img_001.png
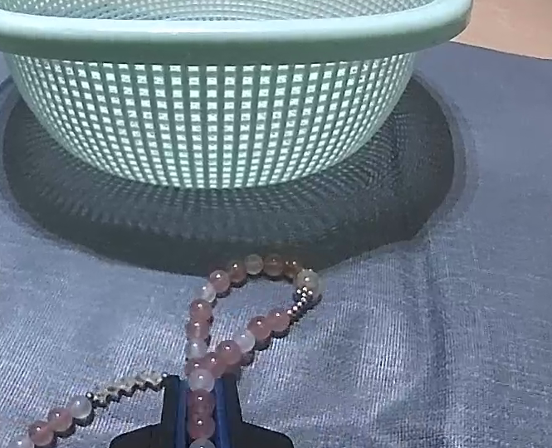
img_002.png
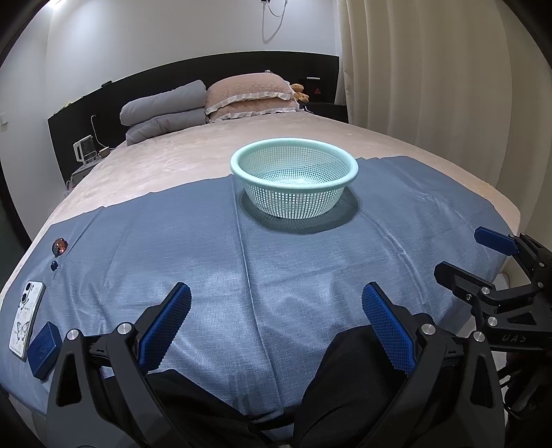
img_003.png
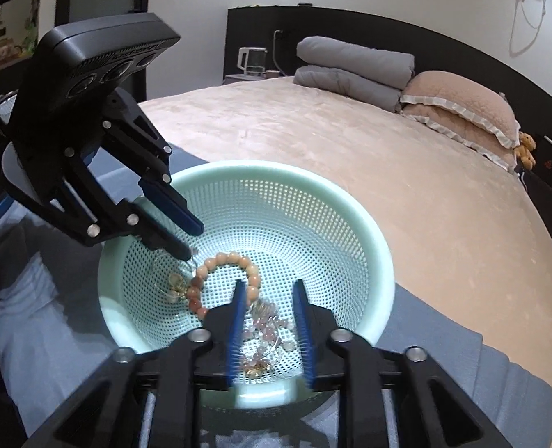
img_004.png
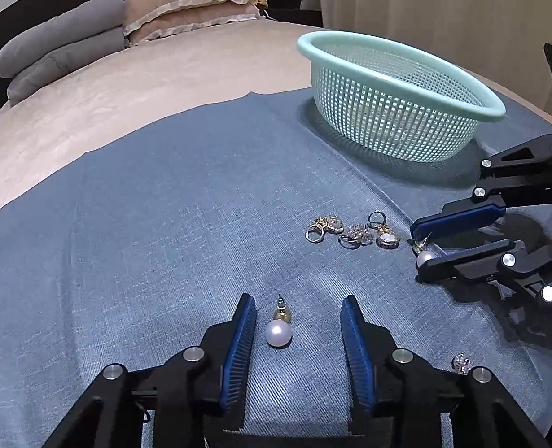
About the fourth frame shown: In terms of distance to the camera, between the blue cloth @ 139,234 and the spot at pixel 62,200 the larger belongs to the spot at pixel 62,200.
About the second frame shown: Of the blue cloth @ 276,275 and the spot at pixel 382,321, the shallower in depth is the spot at pixel 382,321.
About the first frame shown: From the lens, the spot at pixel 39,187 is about 164 mm away.
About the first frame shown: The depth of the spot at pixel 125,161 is 159 mm.
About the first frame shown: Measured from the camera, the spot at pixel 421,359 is 125 mm away.
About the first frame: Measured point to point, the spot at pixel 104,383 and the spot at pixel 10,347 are 28 mm apart.
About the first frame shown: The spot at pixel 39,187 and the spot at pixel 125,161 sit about 35 mm from each other.
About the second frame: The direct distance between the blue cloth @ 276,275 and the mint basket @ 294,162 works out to 266 mm.
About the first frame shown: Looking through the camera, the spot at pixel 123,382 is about 112 mm away.
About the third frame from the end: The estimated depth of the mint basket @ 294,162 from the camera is 418 mm.
